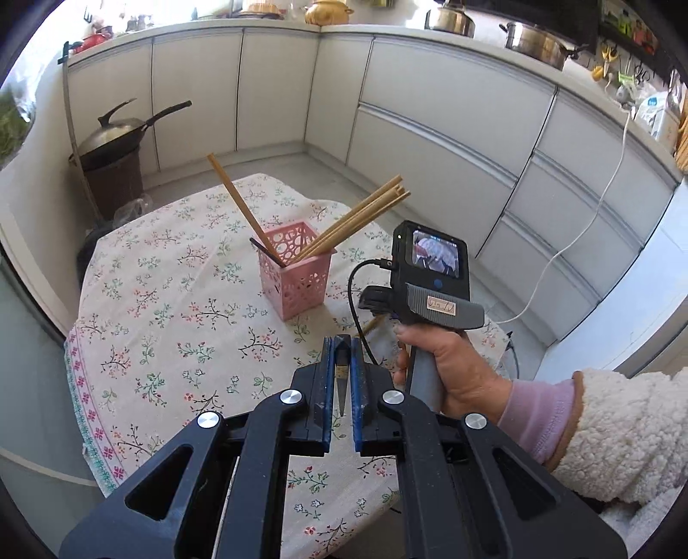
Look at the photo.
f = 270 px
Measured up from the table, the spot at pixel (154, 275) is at 0.0 inches.
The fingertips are 7.4 inches off the table.
